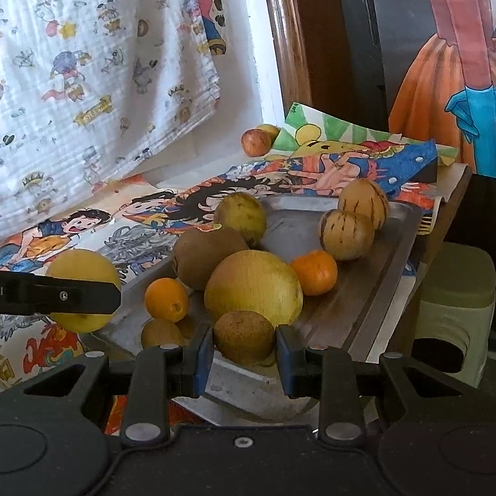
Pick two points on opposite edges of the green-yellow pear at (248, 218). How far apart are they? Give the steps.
Real size ~ 5.1 cm
Endpoints: (221, 200), (265, 230)
Apparent size = sqrt((265 - 221)**2 + (230 - 200)**2) = 53 px
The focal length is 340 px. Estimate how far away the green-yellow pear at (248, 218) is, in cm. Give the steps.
Depth = focal length * real size / apparent size = 340 * 5.1 / 53 = 32.7 cm
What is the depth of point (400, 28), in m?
0.644
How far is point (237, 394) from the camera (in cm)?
17.7
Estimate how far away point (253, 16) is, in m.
0.670
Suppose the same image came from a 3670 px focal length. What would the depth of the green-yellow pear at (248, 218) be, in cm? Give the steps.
Depth = focal length * real size / apparent size = 3670 * 5.1 / 53 = 353.2 cm
